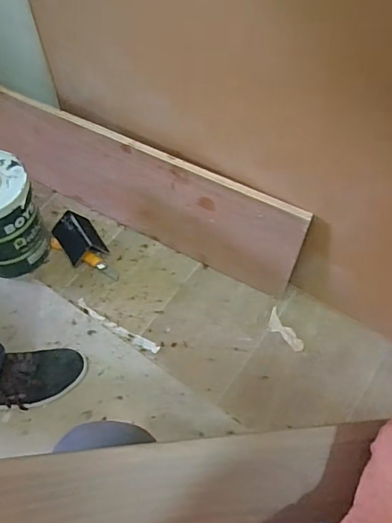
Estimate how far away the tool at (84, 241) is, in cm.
102.6
